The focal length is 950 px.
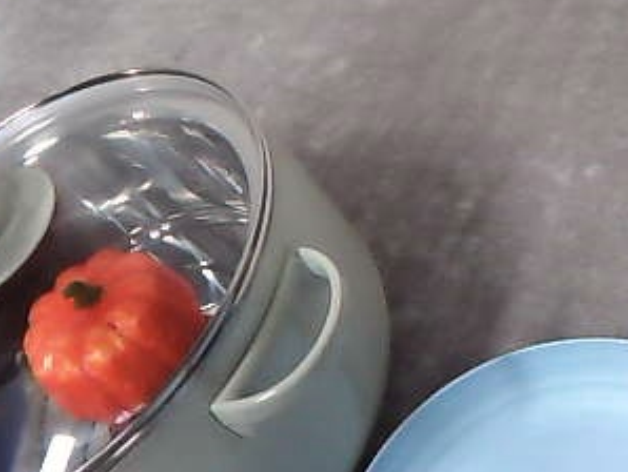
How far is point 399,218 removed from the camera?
52.1 centimetres

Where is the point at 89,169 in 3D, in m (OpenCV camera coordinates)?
(-0.112, -0.034, 0.482)

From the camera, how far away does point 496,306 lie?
45.6 centimetres

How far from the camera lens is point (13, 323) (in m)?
0.482

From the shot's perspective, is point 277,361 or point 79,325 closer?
point 277,361

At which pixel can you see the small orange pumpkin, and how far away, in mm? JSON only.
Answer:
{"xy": [112, 331], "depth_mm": 422}

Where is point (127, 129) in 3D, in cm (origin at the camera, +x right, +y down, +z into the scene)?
(-9.2, -5.3, 47.1)

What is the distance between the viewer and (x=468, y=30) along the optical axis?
0.585m

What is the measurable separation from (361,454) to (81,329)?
5.29 inches

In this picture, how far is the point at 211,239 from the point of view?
493 millimetres

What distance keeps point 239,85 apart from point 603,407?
0.372 m

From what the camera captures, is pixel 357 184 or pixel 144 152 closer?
pixel 144 152

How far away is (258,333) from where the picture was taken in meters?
0.354

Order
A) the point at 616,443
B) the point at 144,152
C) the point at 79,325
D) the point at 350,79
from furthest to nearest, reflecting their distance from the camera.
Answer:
the point at 350,79 → the point at 144,152 → the point at 79,325 → the point at 616,443

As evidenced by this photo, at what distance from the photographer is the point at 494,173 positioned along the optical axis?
50.7cm

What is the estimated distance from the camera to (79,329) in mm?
426

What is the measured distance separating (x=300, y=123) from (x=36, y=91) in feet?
0.971

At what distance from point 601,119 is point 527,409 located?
0.172 metres
